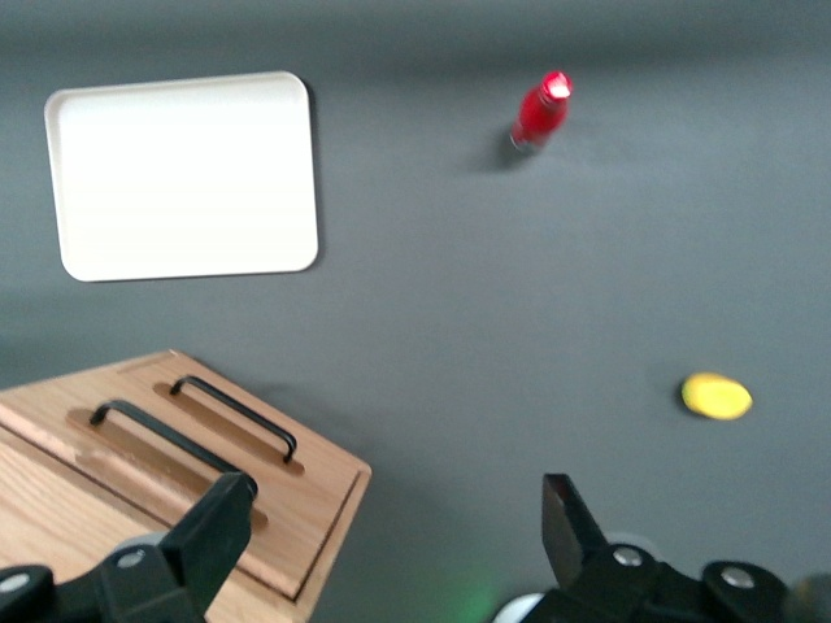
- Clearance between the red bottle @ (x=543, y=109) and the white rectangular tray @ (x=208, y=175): 10.6 in
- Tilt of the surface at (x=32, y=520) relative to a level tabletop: 9 degrees
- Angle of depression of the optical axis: 83 degrees
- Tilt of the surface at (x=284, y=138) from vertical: 89 degrees
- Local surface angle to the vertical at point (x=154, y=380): 7 degrees
